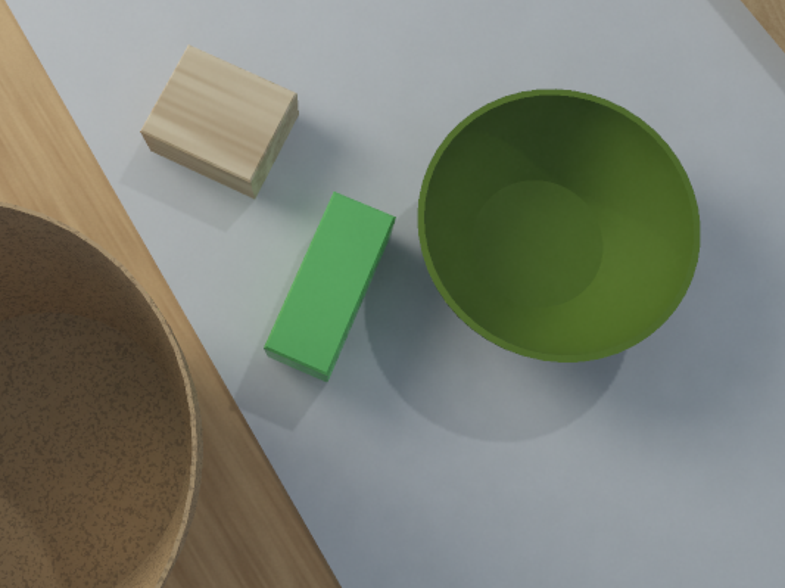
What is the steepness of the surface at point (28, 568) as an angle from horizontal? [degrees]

roughly 0 deg

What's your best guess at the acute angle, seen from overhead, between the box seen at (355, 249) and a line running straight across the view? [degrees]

roughly 68 deg

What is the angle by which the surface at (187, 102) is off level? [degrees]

roughly 0 deg

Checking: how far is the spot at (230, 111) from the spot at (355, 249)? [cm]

roughly 6 cm

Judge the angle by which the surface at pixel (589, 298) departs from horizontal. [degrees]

roughly 40 deg

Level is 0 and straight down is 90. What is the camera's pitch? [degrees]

roughly 78 deg

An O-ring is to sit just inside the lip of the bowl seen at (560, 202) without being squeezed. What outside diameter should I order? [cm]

roughly 8 cm

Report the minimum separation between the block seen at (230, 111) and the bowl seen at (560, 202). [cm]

roughly 5 cm

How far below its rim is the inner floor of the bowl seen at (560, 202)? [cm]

roughly 3 cm

